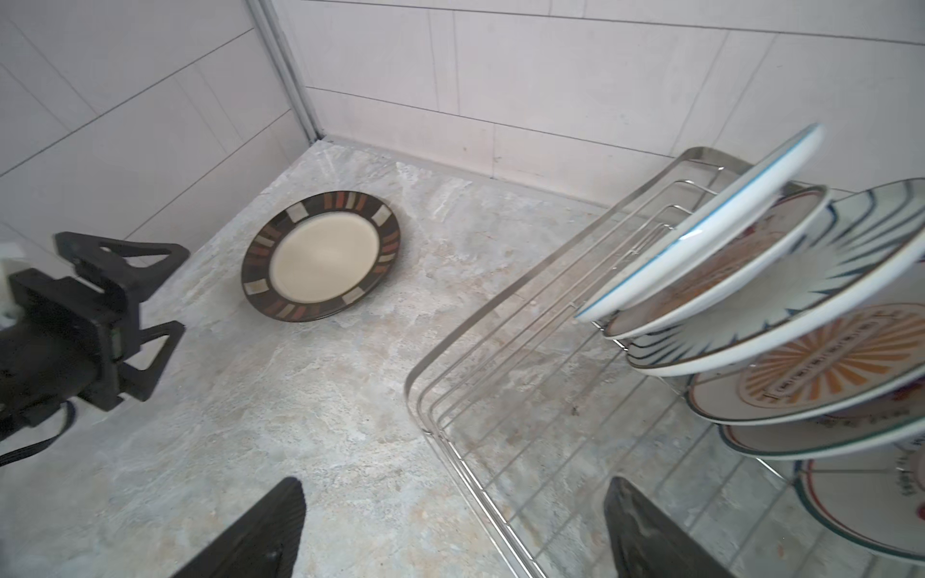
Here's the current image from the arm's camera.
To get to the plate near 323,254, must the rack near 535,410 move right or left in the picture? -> Left
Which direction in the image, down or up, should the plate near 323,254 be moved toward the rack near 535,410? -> Down
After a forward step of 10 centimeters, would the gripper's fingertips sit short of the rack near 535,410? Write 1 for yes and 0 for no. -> 1
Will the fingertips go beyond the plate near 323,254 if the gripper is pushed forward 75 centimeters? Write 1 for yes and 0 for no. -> 1
